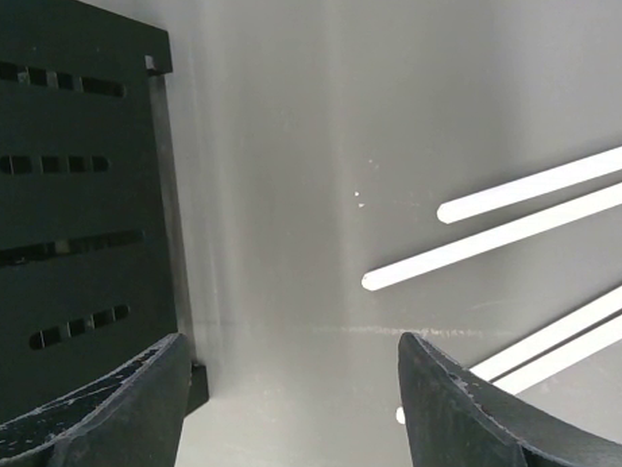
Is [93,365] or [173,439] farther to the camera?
[93,365]

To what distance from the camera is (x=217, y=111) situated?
0.255 m

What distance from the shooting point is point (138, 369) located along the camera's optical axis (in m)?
0.109

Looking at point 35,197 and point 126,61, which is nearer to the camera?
point 35,197

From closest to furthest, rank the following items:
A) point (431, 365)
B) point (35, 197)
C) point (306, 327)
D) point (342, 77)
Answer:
point (431, 365) → point (35, 197) → point (342, 77) → point (306, 327)

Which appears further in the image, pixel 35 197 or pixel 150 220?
pixel 150 220

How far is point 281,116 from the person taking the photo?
9.52 inches

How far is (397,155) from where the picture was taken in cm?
22.2

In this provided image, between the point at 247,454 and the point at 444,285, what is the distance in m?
0.141

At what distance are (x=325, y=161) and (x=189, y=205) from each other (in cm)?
7.7

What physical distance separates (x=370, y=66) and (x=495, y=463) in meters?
0.180

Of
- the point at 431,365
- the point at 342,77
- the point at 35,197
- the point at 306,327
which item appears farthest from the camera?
the point at 306,327

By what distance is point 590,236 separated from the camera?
0.196m

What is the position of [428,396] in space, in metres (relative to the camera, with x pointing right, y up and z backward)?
(0.026, -0.035, -0.113)

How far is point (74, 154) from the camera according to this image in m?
0.207

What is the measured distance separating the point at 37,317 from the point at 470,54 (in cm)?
18.8

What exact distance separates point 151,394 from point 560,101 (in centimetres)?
17.3

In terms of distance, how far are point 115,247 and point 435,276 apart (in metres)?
0.136

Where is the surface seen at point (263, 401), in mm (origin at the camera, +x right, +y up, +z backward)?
(-24, -86, -265)

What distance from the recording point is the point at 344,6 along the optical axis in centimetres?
22.5

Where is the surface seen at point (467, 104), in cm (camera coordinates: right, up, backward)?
(6.1, 5.0, -20.9)

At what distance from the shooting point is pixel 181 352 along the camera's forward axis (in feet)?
0.440

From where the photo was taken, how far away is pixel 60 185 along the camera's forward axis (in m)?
0.200
